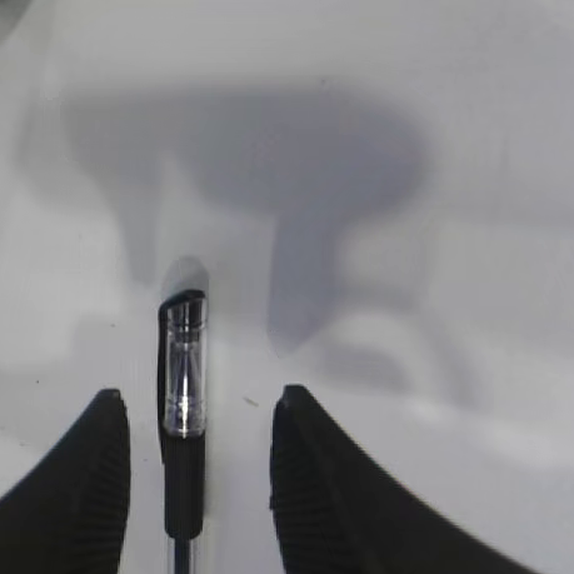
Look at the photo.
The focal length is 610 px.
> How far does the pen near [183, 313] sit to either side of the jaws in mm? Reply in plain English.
Laterally, the pen near [183, 313] lies away from the gripper tips by 2 millimeters left.
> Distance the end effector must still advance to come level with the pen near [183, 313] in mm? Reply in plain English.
To be level with the pen near [183, 313], the gripper must still advance 26 millimeters.
